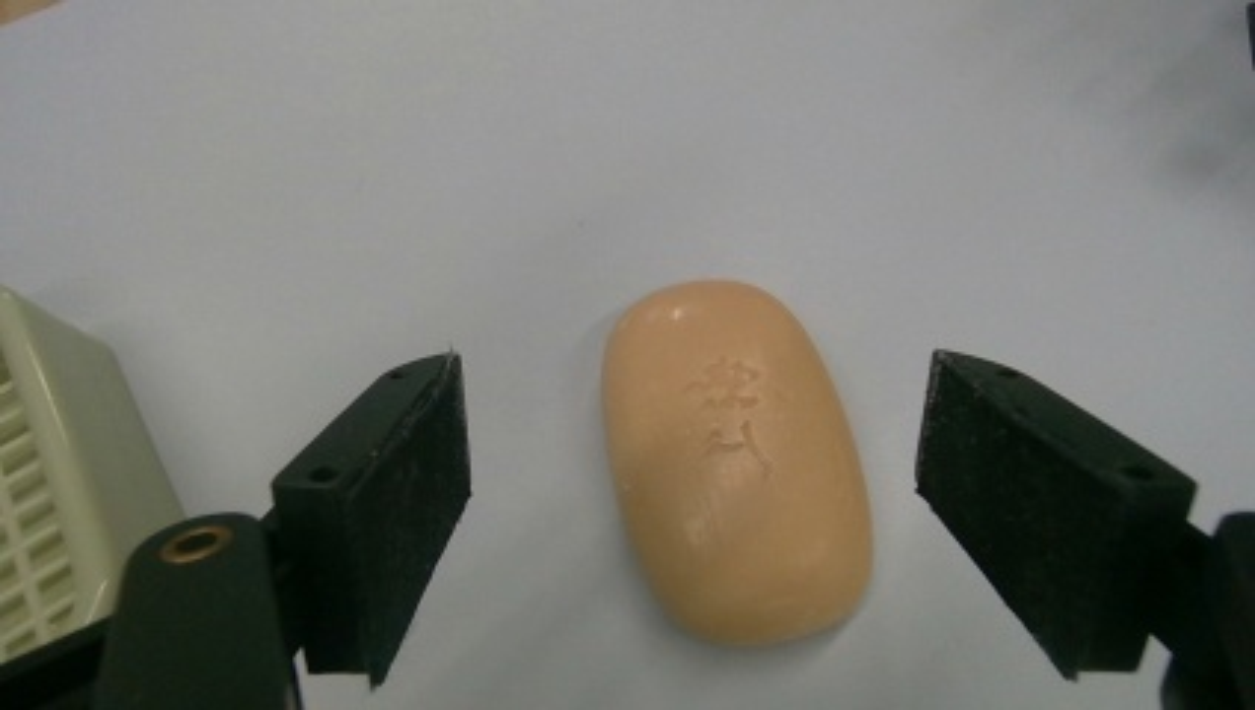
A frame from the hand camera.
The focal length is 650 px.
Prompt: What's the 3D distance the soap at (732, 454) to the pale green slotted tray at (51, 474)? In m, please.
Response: About 0.151m

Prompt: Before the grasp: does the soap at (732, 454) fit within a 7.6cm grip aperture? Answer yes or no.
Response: Yes

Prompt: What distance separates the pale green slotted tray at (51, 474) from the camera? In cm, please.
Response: About 14.1cm

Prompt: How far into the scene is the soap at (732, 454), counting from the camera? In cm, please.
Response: About 14.5cm

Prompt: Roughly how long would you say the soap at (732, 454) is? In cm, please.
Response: About 8.9cm

